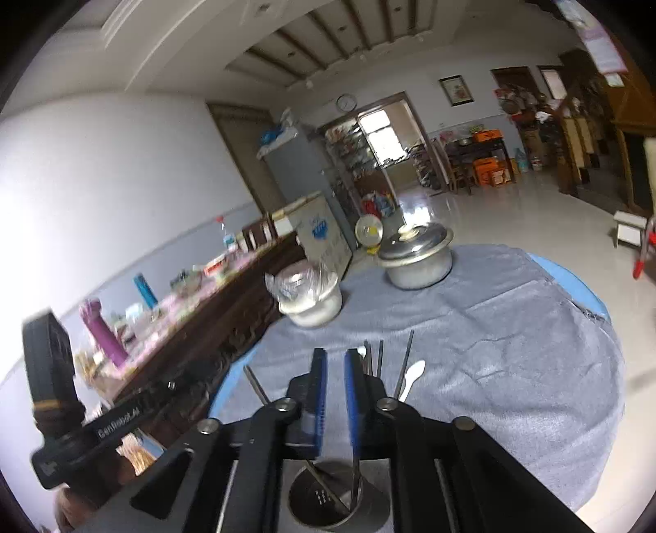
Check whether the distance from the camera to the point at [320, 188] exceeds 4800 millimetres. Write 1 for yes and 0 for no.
0

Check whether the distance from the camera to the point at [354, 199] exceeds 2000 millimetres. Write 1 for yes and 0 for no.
1

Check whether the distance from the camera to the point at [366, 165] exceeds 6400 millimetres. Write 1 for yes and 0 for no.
0

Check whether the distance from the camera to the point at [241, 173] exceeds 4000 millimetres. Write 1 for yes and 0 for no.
0

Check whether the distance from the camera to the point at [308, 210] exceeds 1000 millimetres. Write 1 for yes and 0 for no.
1

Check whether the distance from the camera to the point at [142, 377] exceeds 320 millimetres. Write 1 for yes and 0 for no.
1

